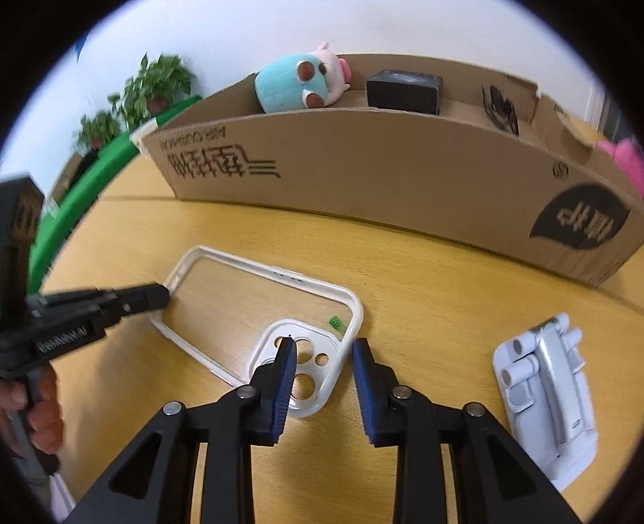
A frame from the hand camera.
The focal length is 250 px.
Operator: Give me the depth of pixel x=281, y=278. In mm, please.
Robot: 162 mm
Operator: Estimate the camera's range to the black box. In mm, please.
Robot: 242 mm
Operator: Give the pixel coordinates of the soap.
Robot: I can't see the soap here.
